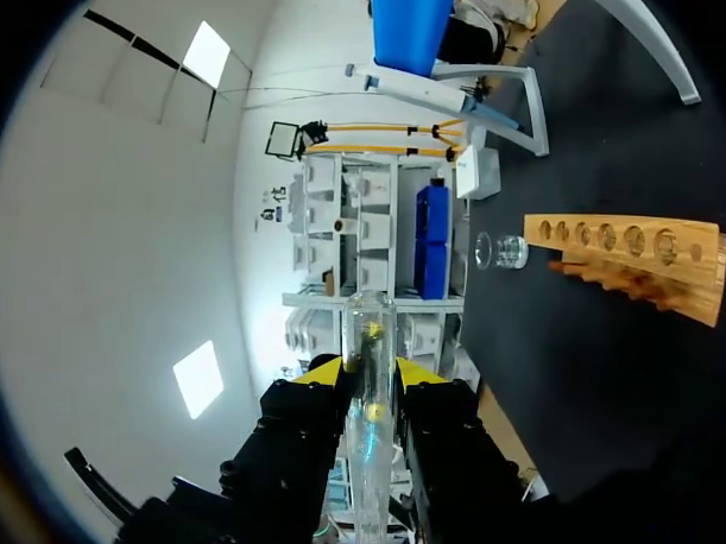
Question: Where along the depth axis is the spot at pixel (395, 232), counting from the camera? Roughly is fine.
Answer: 1.80 metres

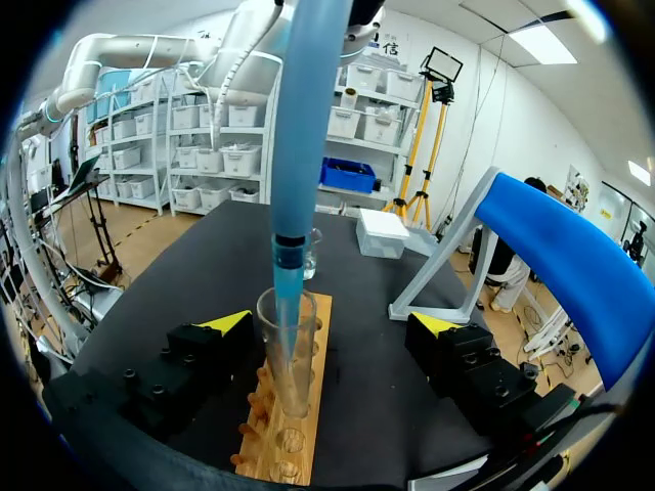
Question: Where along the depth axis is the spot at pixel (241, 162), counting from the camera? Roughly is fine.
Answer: 1.61 metres

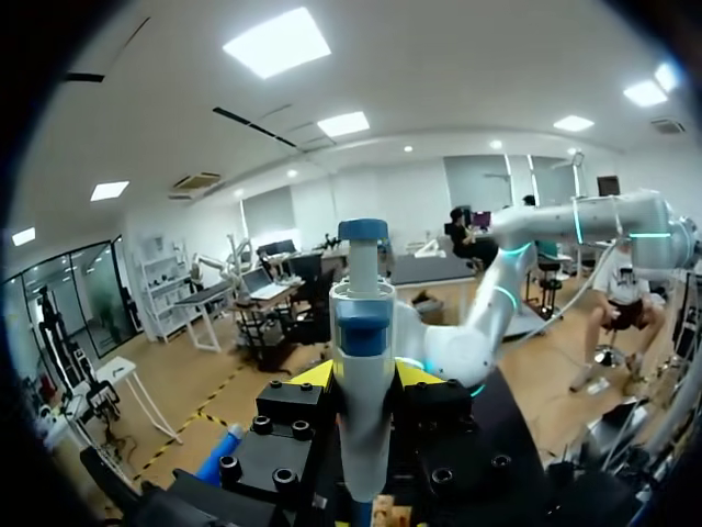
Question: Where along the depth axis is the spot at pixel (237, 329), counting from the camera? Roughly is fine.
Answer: 3.20 metres

